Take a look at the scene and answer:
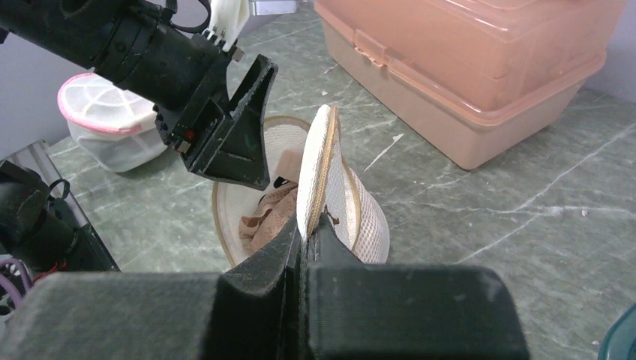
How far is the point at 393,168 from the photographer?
48.2 cm

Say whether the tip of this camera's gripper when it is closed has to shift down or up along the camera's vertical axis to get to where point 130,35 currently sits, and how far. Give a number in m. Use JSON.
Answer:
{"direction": "up", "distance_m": 0.111}

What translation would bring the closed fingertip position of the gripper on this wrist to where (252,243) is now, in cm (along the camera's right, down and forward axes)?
(-6.8, 4.8, 18.4)

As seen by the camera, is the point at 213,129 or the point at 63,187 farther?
the point at 63,187

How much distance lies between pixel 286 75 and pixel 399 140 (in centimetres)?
29.2

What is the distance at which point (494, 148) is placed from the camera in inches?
17.16

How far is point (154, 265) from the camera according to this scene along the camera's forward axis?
0.43m

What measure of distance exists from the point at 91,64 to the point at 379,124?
417mm

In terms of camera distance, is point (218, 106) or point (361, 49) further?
point (361, 49)

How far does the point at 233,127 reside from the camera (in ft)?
0.80

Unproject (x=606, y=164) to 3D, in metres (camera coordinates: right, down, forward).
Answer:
(0.389, -0.019, 0.443)

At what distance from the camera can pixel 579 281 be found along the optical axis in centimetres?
35.3

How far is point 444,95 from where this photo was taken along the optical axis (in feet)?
1.32

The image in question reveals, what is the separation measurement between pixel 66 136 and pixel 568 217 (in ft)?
2.84

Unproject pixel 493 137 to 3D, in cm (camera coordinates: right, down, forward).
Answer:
(21.1, -5.1, 40.2)

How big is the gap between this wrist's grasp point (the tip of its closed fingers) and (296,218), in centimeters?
2.2

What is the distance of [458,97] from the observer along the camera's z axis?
38.9cm

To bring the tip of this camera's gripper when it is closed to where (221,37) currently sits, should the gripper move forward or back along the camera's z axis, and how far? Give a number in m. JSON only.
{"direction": "forward", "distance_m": 0.086}

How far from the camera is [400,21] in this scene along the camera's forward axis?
1.367 feet

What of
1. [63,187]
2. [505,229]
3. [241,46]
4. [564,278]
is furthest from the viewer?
[241,46]

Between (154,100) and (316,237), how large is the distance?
19.4 centimetres

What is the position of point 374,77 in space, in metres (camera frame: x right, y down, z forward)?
(0.083, -0.166, 0.533)

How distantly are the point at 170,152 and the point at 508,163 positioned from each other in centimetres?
53.9

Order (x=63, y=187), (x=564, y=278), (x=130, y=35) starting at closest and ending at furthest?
(x=130, y=35)
(x=564, y=278)
(x=63, y=187)

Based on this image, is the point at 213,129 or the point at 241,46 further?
the point at 241,46

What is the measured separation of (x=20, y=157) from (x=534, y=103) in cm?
84.3

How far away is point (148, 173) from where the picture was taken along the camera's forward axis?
21.08 inches
